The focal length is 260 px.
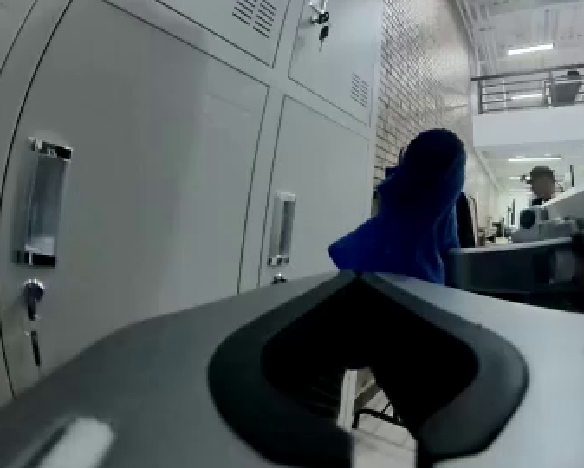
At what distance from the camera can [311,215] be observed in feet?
1.44

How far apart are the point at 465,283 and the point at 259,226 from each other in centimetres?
27.0

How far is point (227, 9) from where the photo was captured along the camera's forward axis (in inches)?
10.45

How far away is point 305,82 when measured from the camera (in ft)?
1.26

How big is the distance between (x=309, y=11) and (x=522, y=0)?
18.621ft

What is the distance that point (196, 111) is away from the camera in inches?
11.00

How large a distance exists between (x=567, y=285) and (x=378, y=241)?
0.456 ft

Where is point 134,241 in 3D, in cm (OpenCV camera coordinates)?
(-15.9, 1.5, 26.5)

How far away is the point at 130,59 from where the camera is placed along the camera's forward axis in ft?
0.71

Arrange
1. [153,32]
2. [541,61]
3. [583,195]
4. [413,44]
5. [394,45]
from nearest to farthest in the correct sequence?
[583,195] < [153,32] < [394,45] < [413,44] < [541,61]

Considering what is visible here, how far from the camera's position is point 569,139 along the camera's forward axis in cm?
268.7

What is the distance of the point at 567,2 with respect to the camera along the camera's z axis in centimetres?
166.7

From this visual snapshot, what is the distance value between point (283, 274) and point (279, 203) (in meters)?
0.11

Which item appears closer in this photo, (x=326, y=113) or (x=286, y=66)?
(x=286, y=66)

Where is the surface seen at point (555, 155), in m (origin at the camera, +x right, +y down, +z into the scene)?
(4.741, -1.090, 3.119)

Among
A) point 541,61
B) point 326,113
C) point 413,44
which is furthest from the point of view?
point 541,61

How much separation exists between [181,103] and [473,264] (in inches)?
12.43

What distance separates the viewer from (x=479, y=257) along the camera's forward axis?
0.15 m

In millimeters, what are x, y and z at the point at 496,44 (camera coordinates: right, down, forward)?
(4118, -3684, 3280)

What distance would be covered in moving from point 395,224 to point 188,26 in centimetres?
31.2

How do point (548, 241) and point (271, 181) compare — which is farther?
point (271, 181)

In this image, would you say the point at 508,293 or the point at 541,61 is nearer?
the point at 508,293

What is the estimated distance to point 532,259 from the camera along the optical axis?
128 mm
